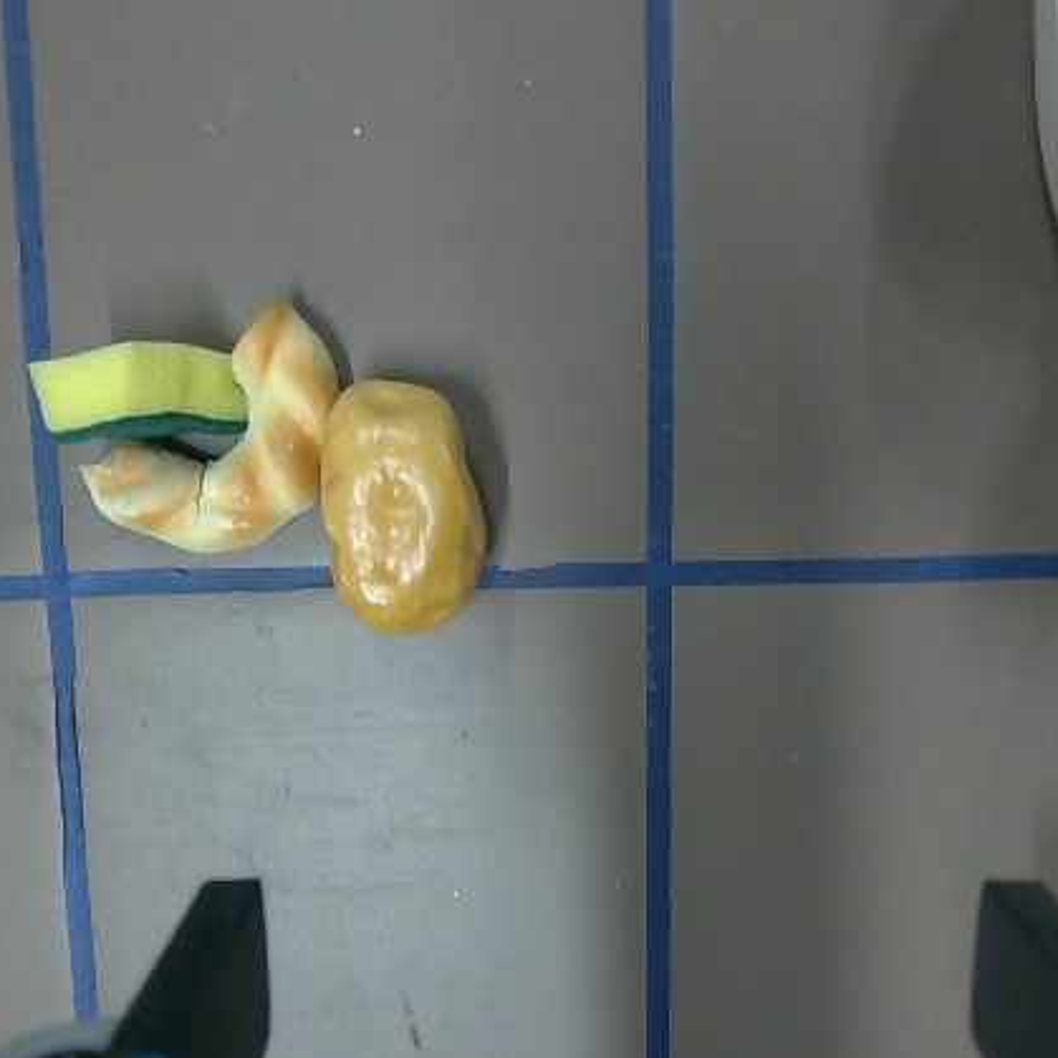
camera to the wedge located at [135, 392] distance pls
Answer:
Estimated at 0.401 m.
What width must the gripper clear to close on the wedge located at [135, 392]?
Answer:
0.033 m
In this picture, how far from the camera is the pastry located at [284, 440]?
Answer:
That's 0.428 m.
